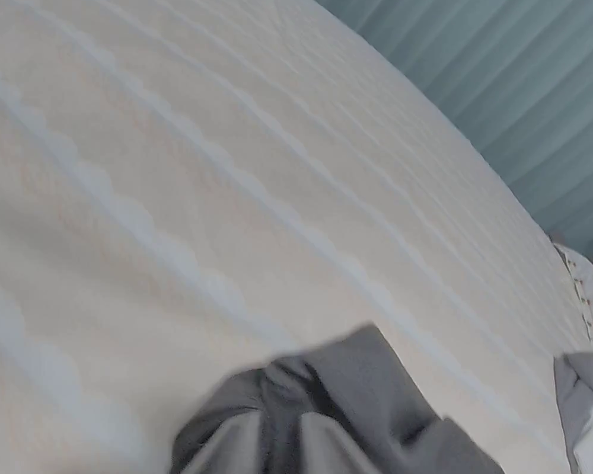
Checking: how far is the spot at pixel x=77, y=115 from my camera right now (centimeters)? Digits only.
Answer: 14.4
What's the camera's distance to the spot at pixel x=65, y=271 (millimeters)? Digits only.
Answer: 100
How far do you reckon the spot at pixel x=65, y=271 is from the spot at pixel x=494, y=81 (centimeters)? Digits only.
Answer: 149.9
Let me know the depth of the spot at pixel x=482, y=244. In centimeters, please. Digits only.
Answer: 41.0
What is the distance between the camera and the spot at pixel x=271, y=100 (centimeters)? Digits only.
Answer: 27.5
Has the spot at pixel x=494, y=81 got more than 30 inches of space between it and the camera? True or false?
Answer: true
